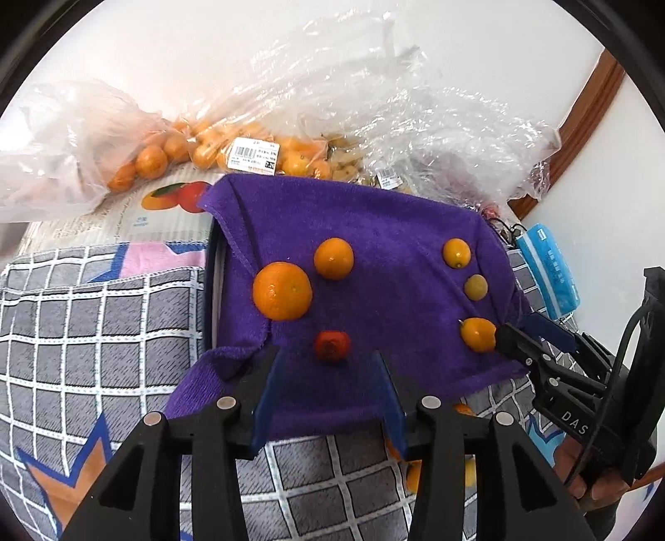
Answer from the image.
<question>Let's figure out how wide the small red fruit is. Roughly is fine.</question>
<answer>24 millimetres</answer>
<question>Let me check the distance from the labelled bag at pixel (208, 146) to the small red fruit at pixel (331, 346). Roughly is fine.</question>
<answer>251 millimetres</answer>
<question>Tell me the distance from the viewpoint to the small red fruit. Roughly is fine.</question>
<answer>165 millimetres</answer>
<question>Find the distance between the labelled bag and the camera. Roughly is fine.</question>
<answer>234 millimetres</answer>
